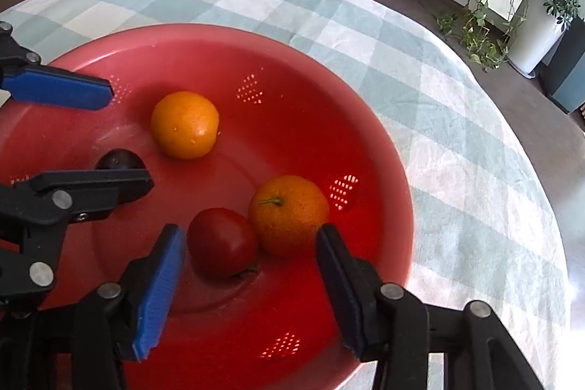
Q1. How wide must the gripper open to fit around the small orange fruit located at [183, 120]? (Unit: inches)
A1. I'd put it at 1.5 in.

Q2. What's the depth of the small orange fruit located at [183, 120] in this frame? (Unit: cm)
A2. 16.0 cm.

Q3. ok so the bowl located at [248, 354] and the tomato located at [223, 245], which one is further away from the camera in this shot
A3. The farther one is the tomato.

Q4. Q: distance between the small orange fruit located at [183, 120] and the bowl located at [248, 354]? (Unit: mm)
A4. Roughly 115 mm.

